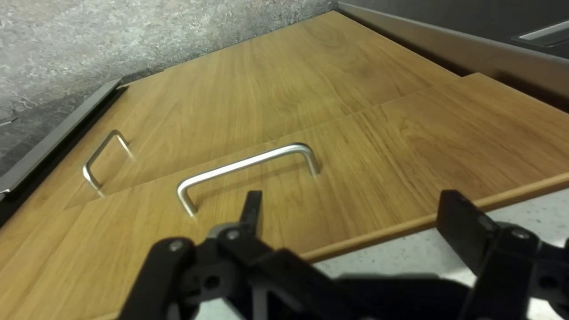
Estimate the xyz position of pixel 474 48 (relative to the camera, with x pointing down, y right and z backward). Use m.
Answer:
(-0.107, 0.181, -0.312)

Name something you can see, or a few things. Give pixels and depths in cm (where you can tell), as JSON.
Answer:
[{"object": "drawer", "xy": [382, 178], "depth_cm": 22.1}, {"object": "handle", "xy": [244, 163]}]

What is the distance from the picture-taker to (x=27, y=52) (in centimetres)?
86.7

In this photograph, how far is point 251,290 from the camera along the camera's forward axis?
0.10 m

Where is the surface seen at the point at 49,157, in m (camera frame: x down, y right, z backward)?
(-0.005, -0.344, -0.475)

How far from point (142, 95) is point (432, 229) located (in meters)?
0.63

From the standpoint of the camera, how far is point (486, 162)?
0.20 meters

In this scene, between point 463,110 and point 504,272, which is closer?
point 504,272

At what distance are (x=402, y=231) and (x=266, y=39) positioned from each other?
0.66 metres

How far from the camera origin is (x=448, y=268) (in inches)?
6.34

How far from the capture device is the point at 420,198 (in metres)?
0.20

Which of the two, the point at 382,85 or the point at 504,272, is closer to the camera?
the point at 504,272

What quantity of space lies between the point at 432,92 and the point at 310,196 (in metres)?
0.16

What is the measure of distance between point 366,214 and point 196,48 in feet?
2.73

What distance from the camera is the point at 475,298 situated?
7.6 cm

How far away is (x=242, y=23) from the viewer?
879mm

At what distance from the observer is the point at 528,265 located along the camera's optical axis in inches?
3.59

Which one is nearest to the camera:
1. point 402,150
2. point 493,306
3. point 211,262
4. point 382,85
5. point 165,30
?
point 493,306
